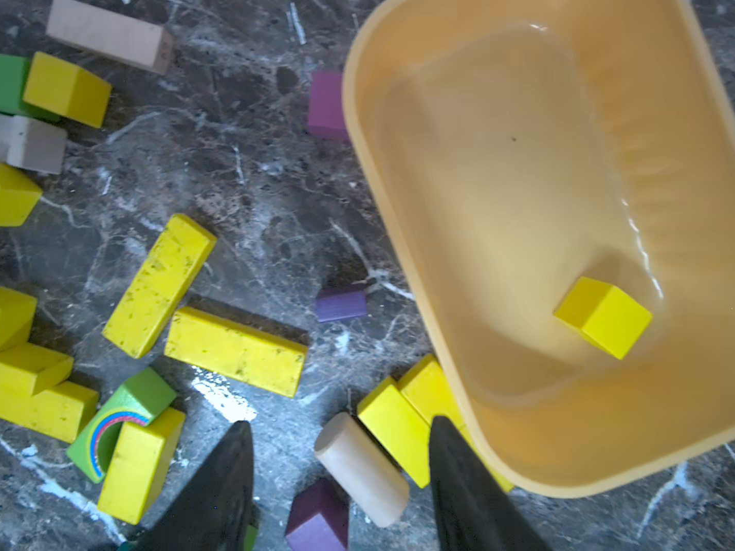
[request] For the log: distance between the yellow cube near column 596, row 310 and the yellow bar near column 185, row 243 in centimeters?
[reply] Approximately 24.9 centimetres
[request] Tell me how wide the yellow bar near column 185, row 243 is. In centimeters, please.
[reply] Approximately 3.2 centimetres
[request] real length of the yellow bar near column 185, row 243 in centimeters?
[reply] Approximately 9.3 centimetres
